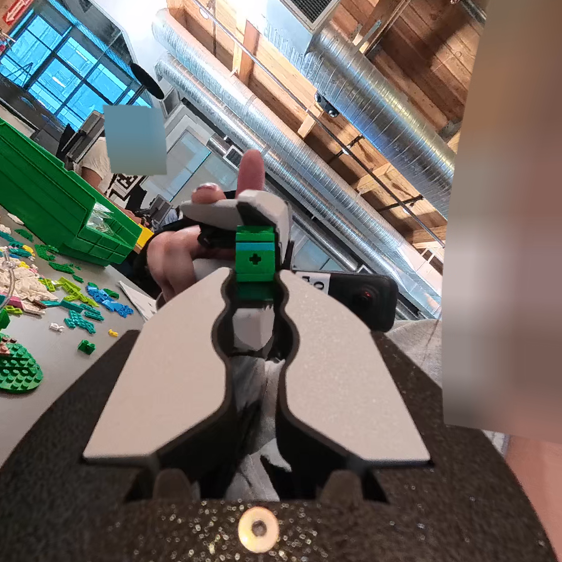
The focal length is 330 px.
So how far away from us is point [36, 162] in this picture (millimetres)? Roughly 605 millimetres.
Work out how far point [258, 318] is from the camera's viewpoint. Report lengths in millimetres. Its depth is about 148 millimetres.
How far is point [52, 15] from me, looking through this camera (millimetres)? Close to 4823 millimetres.
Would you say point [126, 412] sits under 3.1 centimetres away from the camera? No
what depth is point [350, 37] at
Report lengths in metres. 3.409 metres, roughly.
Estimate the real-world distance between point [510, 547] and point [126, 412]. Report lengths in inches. About 2.8 inches.
